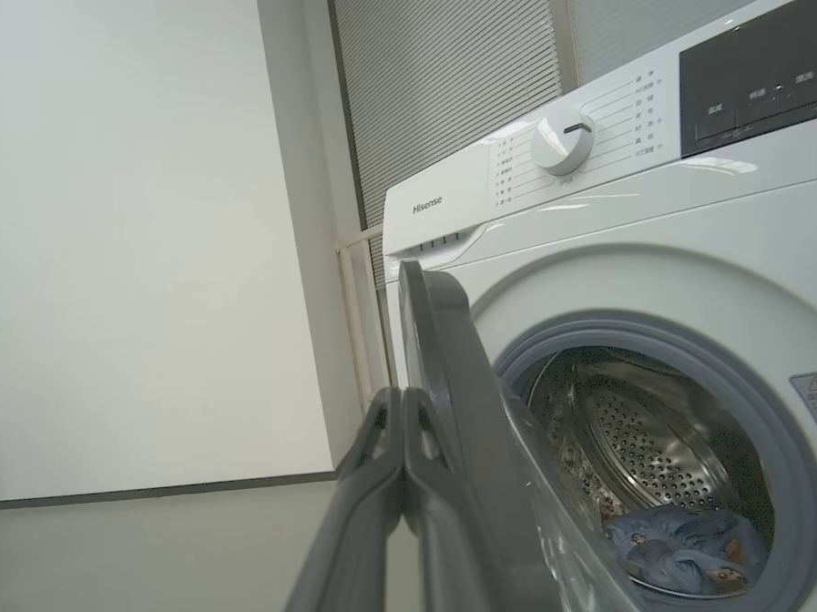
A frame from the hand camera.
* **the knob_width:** 5.5 centimetres
